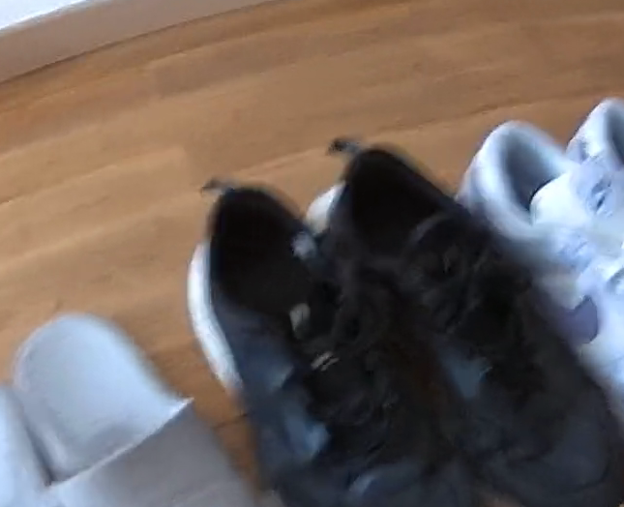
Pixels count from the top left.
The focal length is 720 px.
Please identify which of the spot at (367, 459) and the floor near (14, 157) is nearest the camera.
The spot at (367, 459)

I want to know how far the spot at (83, 252) is from the camera.
Roughly 21.3 inches

I want to know how far the floor near (14, 157) is from the spot at (497, 55).
Roughly 18.3 inches

Report the point-to-point distance between the spot at (367, 459) and the spot at (82, 66).
Roughly 21.6 inches

Estimate depth: the spot at (89, 79).
Roughly 27.4 inches

What's the distance from my viewpoint to the spot at (82, 66)?
Roughly 28.1 inches

